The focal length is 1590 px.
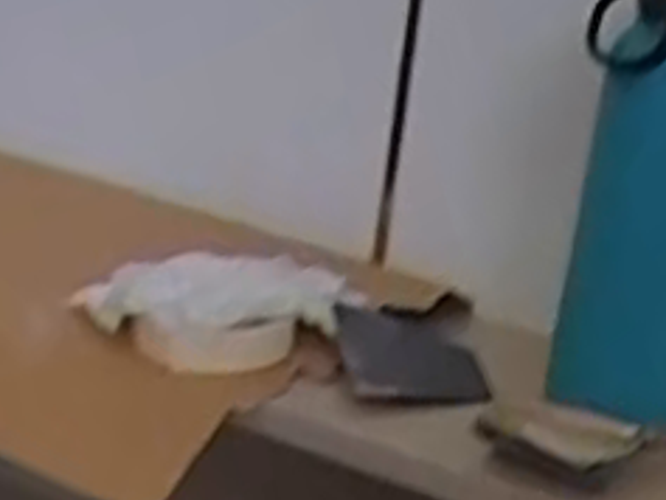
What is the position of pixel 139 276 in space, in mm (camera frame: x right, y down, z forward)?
(-120, 17, 994)

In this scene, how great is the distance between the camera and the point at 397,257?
47.04 inches

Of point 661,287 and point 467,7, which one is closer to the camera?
point 661,287

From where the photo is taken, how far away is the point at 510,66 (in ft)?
4.243

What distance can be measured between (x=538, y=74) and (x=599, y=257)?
44.2 cm

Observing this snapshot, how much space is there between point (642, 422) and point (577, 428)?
0.151 ft

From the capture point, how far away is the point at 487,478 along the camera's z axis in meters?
0.881

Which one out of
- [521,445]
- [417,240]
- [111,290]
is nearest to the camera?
[521,445]

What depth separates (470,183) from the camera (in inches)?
50.27

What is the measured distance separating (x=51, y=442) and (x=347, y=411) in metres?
0.172

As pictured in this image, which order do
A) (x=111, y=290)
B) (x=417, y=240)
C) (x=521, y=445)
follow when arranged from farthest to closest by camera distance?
(x=417, y=240) > (x=111, y=290) > (x=521, y=445)

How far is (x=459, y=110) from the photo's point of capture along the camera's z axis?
125.5cm

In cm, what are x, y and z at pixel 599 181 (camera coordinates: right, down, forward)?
(15.4, -4.0, 91.3)

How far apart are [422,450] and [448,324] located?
272 millimetres

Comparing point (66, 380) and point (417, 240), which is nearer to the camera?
point (66, 380)

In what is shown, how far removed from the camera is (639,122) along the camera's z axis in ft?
2.939

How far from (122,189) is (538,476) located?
56.3cm

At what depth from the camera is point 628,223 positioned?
90.9cm

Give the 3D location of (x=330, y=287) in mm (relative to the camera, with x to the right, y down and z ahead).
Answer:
(-2, 26, 1082)

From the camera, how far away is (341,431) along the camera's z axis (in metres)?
0.884

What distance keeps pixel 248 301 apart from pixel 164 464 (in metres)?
0.113

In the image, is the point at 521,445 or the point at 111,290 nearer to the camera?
the point at 521,445

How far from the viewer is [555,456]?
87.7 cm
